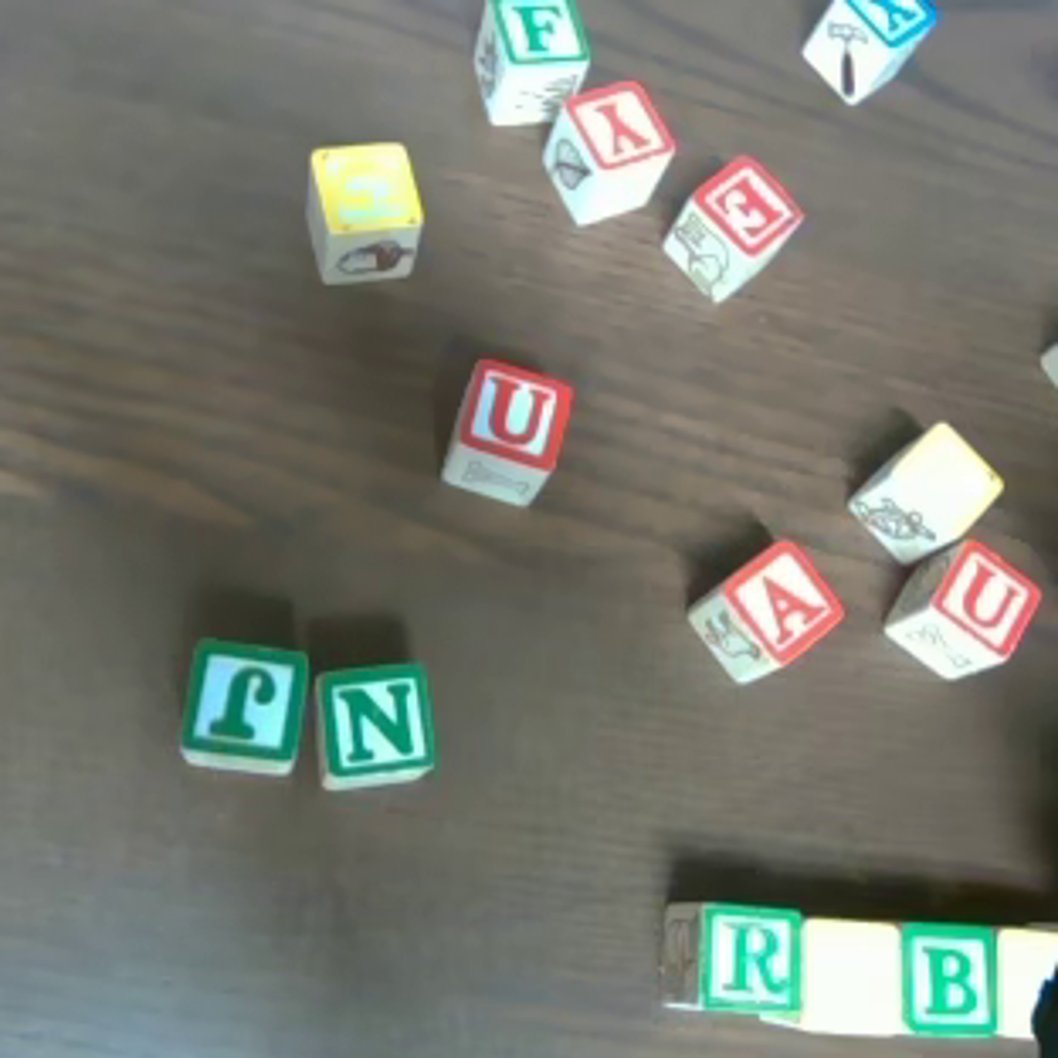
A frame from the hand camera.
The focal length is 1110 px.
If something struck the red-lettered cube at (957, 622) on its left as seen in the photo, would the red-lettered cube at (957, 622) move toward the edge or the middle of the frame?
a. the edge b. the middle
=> a
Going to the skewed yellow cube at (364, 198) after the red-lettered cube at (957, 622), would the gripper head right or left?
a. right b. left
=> b
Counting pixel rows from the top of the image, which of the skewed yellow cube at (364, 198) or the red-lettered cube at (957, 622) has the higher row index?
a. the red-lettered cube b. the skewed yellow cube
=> a
